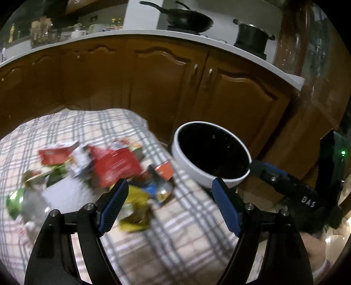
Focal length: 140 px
Between the spot at pixel (217, 93) and the wrappers at pixel (115, 169), what's closest to the camera? Answer: wrappers at pixel (115, 169)
What depth would a depth sensor at the camera report for the checked cloth at pixel (186, 236), in mm? Answer: 160
camera to the spot at pixel (243, 79) distance pls
Report lengths in mm. Answer: 495
